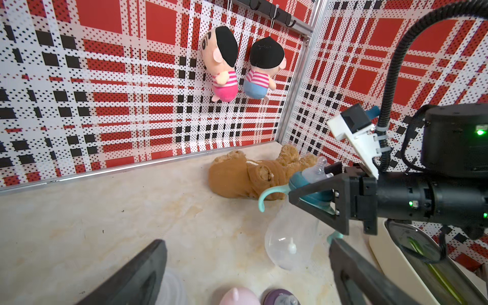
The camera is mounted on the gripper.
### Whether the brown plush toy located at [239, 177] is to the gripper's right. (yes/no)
no

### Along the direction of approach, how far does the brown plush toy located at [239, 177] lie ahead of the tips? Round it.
29 centimeters

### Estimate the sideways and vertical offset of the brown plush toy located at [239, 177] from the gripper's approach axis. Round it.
left by 2 centimeters / down by 16 centimeters

